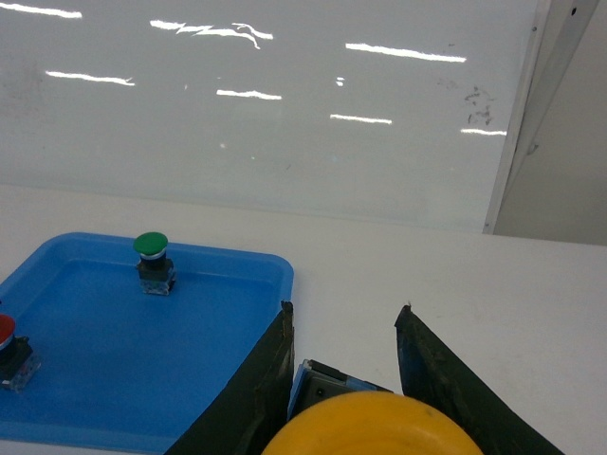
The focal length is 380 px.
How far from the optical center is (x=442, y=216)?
68.3 centimetres

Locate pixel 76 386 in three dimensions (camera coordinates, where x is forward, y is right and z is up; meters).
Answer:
(0.373, -0.228, -0.144)

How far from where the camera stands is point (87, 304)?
1.493 ft

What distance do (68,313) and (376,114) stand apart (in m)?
0.52

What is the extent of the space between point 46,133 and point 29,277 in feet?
1.00

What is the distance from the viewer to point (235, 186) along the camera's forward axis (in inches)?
25.96

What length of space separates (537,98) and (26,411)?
30.36 inches

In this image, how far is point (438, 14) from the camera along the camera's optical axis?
1.866 feet

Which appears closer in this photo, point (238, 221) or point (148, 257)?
point (148, 257)

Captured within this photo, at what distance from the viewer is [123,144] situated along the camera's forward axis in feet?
2.08

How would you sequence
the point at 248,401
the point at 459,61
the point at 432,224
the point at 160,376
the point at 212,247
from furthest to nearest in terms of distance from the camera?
1. the point at 432,224
2. the point at 459,61
3. the point at 212,247
4. the point at 160,376
5. the point at 248,401

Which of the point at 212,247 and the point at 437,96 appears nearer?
the point at 212,247

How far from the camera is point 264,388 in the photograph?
7.0 cm

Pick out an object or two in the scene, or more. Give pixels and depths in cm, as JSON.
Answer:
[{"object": "tray", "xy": [275, 270], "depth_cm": 50.0}, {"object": "yellow button", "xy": [375, 427], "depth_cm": 6.1}, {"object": "green button", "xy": [152, 246], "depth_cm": 43.5}]

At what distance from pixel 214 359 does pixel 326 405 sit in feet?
1.24

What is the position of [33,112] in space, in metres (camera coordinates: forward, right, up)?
(0.621, -0.451, 0.209)

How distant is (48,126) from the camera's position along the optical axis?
628 millimetres

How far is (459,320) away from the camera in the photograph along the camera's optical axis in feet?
1.64
